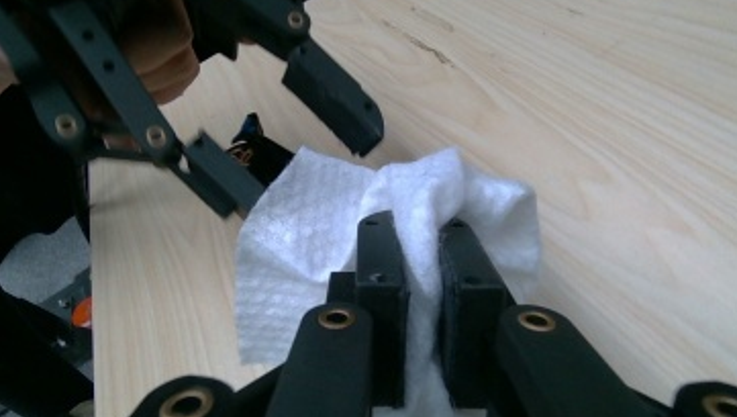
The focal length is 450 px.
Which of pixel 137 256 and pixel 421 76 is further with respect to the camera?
pixel 421 76

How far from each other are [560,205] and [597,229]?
0.063ft

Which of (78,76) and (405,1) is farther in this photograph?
(405,1)

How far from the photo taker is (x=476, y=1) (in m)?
0.33

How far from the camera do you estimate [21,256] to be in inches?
58.41

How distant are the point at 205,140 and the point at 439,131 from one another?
0.15 meters

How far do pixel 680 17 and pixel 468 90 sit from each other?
0.12 m

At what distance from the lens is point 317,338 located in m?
0.06

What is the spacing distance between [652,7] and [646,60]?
50 mm

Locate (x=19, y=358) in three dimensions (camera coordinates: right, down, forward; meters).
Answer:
(-0.305, 0.131, 0.381)

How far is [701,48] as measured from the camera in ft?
0.75

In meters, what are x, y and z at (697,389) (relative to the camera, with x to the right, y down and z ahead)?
(0.041, 0.022, 0.055)

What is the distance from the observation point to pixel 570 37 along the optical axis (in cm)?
26.6

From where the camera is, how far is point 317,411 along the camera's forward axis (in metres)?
0.05

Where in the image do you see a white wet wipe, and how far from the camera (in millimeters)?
[301,236], 109 millimeters

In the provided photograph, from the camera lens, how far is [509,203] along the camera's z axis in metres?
0.11

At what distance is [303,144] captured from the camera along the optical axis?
11.23 inches

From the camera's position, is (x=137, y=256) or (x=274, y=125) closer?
(x=137, y=256)
